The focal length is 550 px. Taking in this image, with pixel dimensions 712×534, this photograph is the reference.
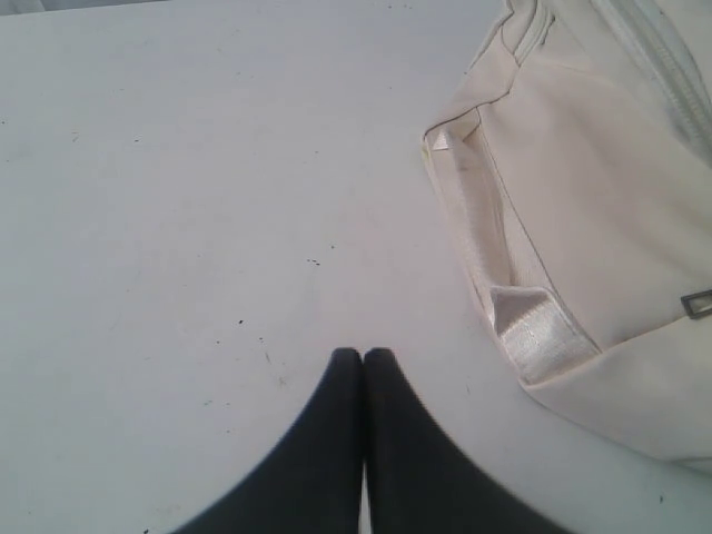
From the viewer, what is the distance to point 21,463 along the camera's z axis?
0.823 feet

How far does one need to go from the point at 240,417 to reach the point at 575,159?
0.21 m

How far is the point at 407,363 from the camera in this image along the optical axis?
0.910 ft

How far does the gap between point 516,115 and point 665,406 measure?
19.8 cm

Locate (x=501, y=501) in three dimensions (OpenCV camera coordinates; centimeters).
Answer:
(1.7, 3.1, 6.5)

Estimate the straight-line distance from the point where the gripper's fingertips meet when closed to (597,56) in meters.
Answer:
0.15

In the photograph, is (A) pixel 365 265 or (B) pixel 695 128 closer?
(B) pixel 695 128

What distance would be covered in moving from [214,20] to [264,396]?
1.617 feet

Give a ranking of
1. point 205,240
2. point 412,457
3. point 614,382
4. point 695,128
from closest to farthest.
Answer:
point 412,457
point 695,128
point 614,382
point 205,240

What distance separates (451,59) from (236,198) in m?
0.26

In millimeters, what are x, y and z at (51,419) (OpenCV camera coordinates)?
(-146, 86, 267)

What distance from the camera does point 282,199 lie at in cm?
38.2

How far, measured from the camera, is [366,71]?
1.674ft

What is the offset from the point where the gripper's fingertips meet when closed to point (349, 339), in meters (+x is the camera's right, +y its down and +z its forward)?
(-0.004, 0.020, 0.171)

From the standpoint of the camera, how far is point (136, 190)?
401mm

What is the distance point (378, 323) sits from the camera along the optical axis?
297 millimetres

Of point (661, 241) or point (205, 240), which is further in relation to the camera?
point (205, 240)

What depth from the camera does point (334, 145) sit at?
0.43 m

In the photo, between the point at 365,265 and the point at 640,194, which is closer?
the point at 640,194

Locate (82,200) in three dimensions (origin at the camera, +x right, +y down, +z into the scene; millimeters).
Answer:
(-195, -30, 396)

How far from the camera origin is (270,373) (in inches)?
10.96

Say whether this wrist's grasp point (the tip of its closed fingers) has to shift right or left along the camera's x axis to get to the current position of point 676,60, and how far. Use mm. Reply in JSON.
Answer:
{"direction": "right", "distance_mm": 94}

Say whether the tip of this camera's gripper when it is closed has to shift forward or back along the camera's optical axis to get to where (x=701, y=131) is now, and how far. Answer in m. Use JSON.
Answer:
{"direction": "forward", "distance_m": 0.043}

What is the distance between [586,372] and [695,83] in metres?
0.12

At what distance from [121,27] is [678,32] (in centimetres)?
61.3

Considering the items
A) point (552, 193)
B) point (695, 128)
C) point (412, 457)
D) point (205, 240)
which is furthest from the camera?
point (205, 240)

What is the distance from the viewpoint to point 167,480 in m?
0.24
